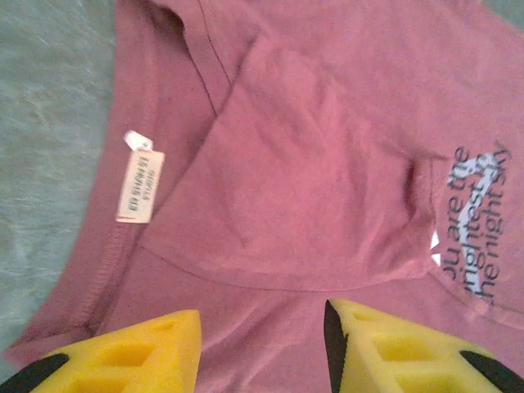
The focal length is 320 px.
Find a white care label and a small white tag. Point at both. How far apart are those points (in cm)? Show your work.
White care label: at (144, 167), depth ≈ 17.4 cm
Small white tag: at (135, 139), depth ≈ 17.4 cm
Offset in the image plane ≈ 1.6 cm
Depth offset = 17.4 − 17.4 = 0.0 cm
Straight-line distance = √(offset in the image plane² + depth offset²) = √(1.6² + 0.0²) = 1.6 cm
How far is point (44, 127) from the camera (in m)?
0.161
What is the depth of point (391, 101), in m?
0.232
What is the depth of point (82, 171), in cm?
16.5
